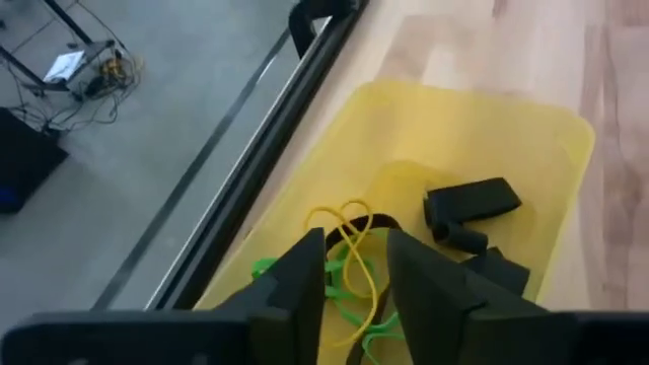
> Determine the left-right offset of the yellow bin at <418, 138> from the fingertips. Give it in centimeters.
5.0 cm right, more or less.
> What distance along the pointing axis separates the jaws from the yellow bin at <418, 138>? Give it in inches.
4.7 in from the fingertips.
